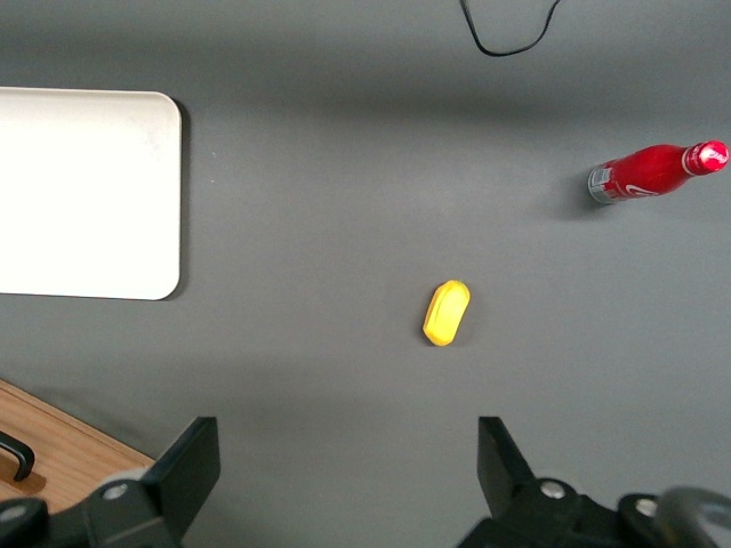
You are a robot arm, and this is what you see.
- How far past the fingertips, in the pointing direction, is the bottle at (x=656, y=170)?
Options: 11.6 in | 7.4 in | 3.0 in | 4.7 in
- 11.6 in
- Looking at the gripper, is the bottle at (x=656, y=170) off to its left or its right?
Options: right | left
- right
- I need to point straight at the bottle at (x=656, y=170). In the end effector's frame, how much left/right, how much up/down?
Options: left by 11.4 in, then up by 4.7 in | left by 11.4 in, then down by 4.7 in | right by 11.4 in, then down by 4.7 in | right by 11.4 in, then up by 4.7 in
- right by 11.4 in, then up by 4.7 in
